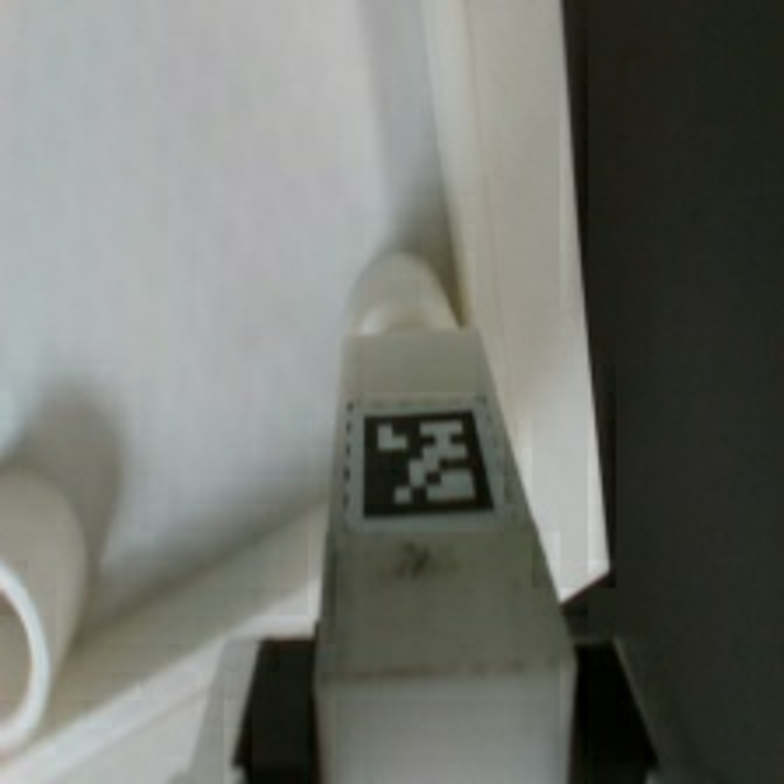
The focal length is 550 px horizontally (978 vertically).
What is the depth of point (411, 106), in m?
0.150
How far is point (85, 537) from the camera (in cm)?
16.4
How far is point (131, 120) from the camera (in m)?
0.144
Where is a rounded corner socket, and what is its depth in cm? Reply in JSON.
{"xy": [404, 299], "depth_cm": 13.4}
